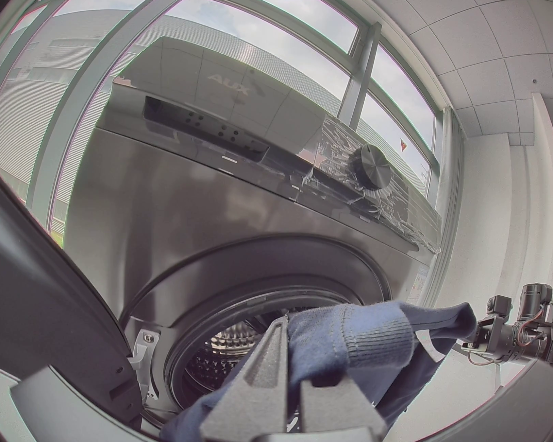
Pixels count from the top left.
**Identify the one closer to the camera: the surface at <383, 253> or the surface at <161, 190>.
(A) the surface at <383, 253>
(B) the surface at <161, 190>**
(B)

**Where along the depth axis is the surface at <147, 203>, counting from the camera?
(A) 0.135 m
(B) 0.077 m**
(A)

**what's the real distance the surface at <231, 109> to the surface at <383, 253>
(A) 0.449 m
(B) 0.268 m**
(B)

